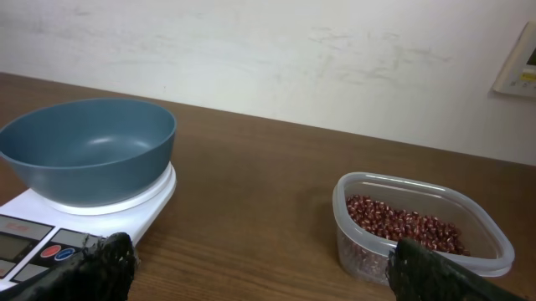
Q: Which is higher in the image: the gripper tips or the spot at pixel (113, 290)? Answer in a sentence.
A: In the image, the gripper tips appear higher than the spot at pixel (113, 290).
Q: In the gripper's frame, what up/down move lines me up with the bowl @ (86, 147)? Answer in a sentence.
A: Move the gripper 7.4 centimetres down.
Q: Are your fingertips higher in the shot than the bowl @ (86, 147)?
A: No.
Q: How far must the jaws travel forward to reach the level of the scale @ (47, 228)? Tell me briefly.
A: 14.0 centimetres or so.
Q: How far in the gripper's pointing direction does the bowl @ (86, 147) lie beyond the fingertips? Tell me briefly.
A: 25.2 centimetres along the approach axis.
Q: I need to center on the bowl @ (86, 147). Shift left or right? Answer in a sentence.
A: The answer is left.
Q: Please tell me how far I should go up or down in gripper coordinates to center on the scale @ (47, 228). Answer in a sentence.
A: The gripper should go 11.3 centimetres down.
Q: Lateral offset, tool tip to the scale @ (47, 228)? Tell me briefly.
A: About 22.0 centimetres left, I think.
